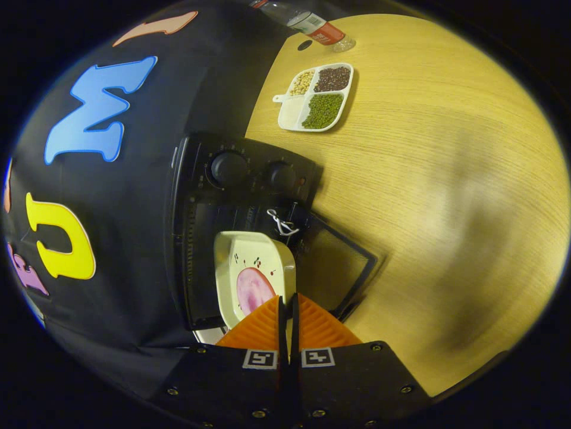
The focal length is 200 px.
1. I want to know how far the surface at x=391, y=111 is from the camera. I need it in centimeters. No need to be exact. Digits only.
18
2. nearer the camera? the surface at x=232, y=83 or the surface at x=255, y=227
surface at x=255, y=227
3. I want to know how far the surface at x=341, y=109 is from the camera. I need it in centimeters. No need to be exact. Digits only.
22
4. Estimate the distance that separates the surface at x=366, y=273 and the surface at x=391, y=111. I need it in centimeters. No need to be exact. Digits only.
22
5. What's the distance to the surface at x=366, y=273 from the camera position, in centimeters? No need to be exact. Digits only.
17
